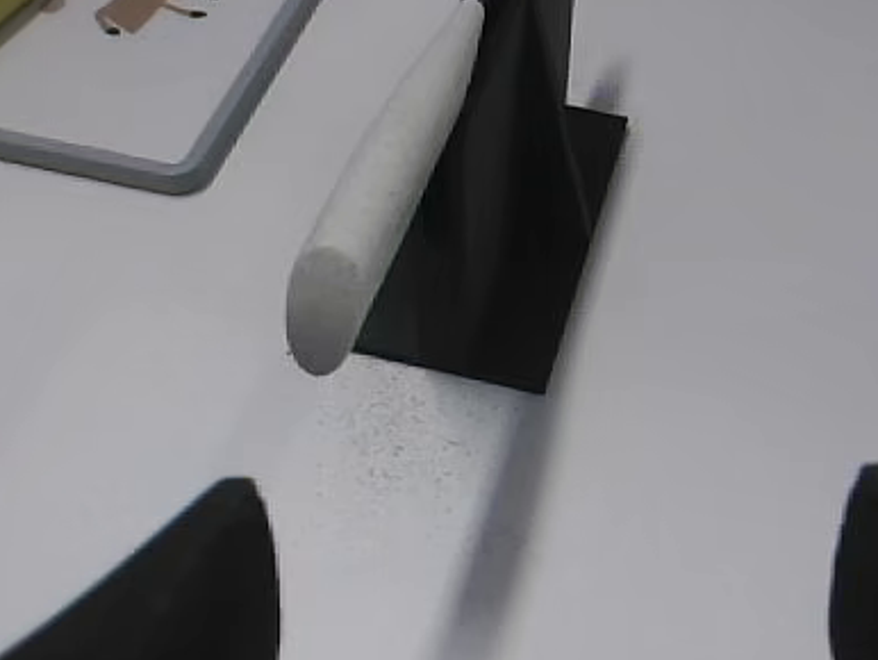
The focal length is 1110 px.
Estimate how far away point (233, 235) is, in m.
0.451
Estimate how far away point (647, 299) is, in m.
0.443
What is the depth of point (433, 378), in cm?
41.4
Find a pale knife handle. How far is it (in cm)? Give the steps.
Pixel: (346, 258)
Edge pixels: (348, 165), (420, 199)
Span in the image = √((420 - 348)² + (199 - 165)²) = 80 px
True span ≈ 2.0 cm
Depth = focal length · true span / span in the image = 1110 · 2.0 / 80 = 27.8 cm
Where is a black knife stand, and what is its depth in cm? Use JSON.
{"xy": [476, 297], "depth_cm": 40.0}
